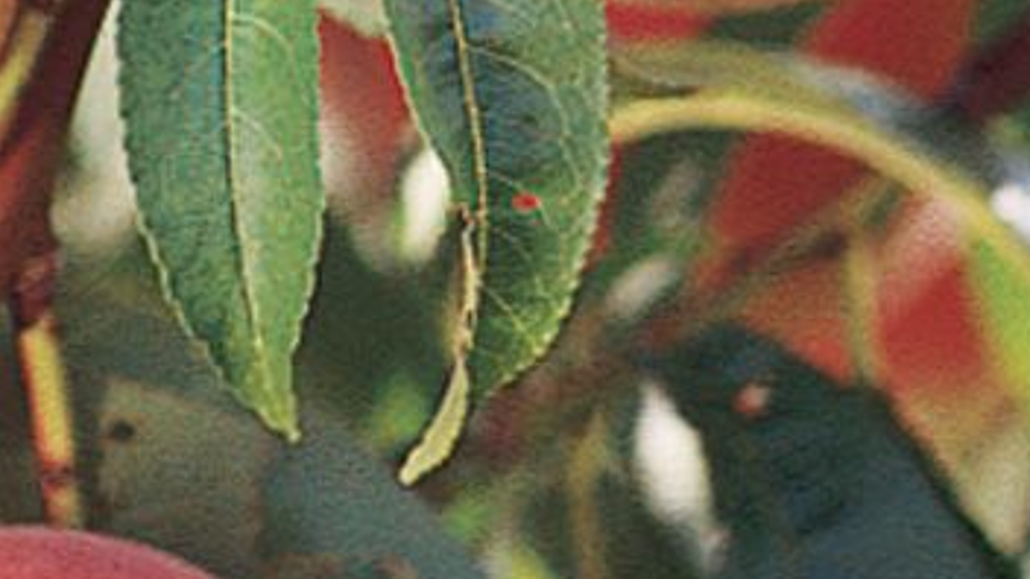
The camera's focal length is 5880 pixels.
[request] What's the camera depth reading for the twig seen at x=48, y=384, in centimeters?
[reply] 54.6
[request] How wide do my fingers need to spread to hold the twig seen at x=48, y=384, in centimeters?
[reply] 0.4
